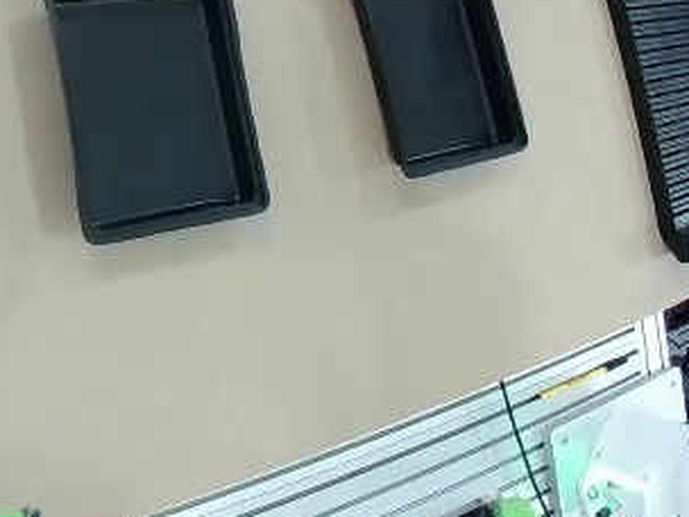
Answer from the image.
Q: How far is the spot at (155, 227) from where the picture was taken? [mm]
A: 551
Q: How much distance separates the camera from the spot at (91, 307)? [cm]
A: 55.7
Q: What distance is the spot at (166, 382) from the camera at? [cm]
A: 58.3
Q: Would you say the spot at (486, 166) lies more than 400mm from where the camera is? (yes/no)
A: Yes
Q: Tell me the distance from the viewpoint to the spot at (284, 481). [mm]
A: 779
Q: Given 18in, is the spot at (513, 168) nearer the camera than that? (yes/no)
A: No
